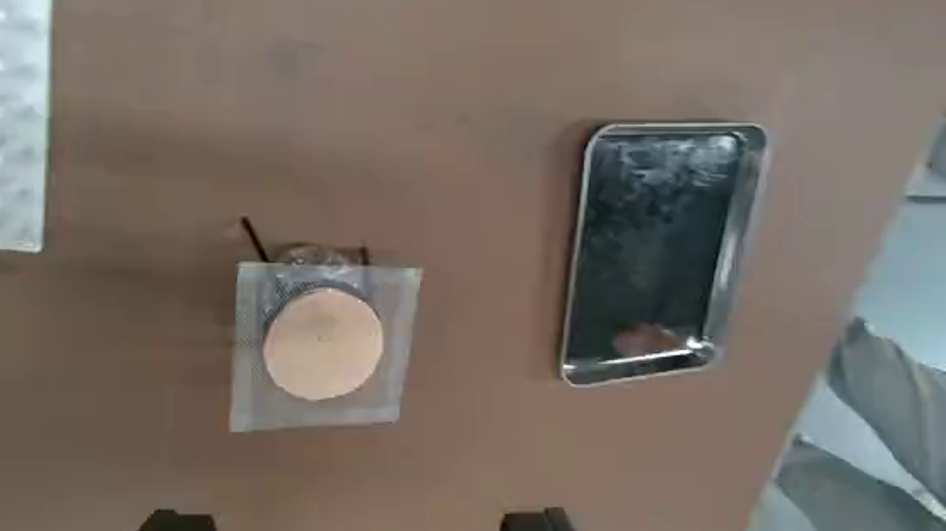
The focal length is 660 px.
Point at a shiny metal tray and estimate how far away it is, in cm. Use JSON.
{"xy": [666, 198], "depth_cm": 65.4}
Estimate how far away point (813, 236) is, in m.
0.732
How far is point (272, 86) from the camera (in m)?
0.505
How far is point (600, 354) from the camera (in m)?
0.698
